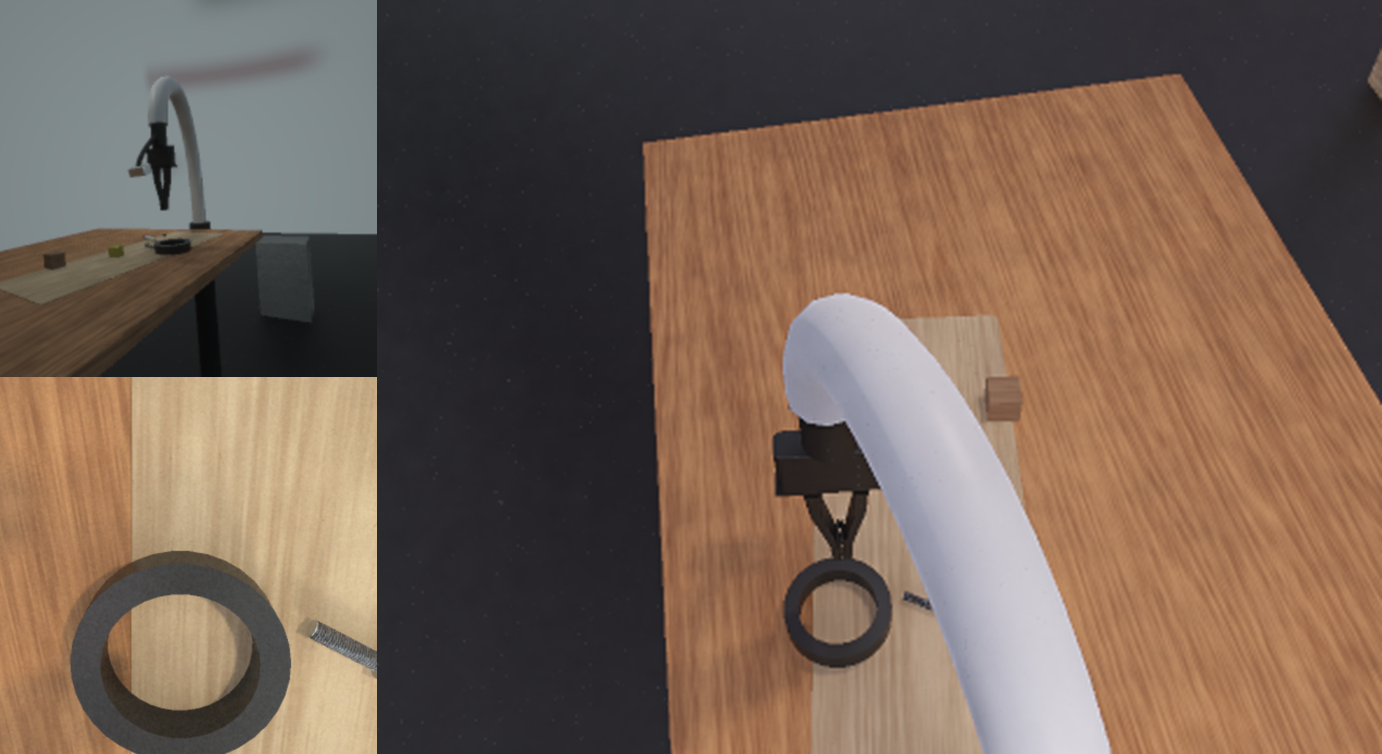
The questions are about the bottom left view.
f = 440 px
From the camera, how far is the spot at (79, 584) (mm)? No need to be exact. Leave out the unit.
225
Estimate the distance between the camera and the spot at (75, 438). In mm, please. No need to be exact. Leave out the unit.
206
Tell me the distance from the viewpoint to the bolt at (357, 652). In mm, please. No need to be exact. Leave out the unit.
224
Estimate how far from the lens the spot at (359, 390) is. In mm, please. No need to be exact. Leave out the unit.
202
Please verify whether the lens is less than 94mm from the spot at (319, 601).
No.
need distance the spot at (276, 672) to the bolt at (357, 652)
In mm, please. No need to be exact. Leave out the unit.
44
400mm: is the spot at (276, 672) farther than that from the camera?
No.
